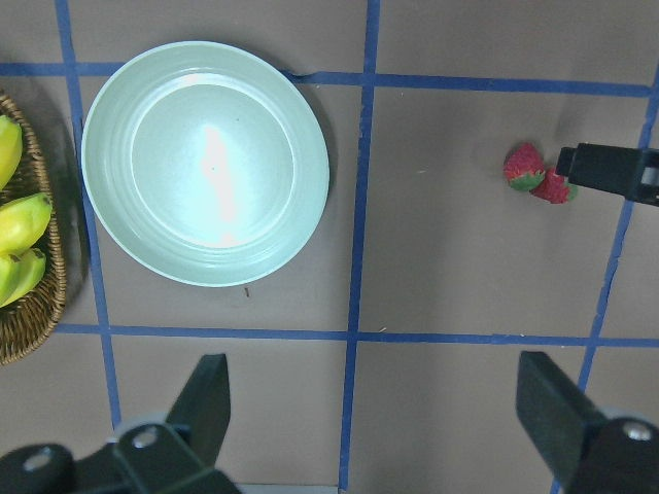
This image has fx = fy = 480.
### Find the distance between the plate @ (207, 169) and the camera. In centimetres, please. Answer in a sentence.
I'd estimate 40.3 cm.

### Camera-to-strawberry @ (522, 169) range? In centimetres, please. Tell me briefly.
Maybe 38.9 cm.

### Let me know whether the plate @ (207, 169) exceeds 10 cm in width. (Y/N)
Y

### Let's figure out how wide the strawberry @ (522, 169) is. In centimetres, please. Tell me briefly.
3.4 cm

